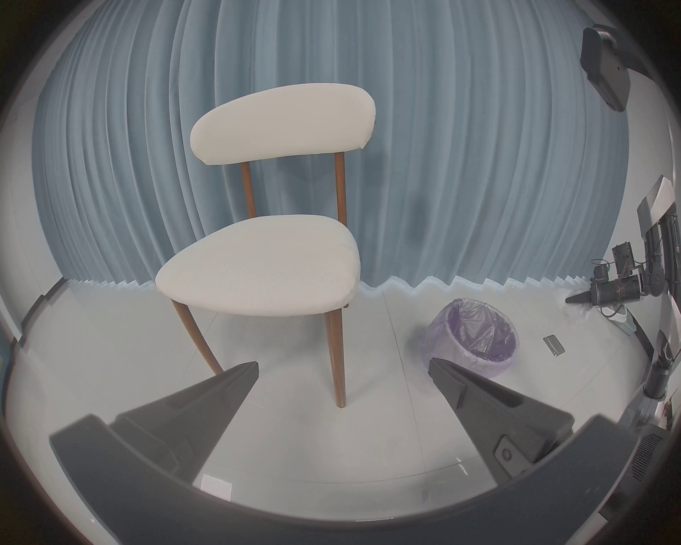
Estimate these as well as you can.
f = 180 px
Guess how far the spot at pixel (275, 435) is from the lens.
14.9 inches
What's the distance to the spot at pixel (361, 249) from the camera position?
31.8 inches
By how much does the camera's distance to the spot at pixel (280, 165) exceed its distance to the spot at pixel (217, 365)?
5.4 inches
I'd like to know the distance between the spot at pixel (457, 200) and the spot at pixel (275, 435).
42.5 inches
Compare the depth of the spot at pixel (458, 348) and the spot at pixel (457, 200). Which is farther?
The spot at pixel (457, 200)
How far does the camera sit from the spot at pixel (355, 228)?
30.4 inches
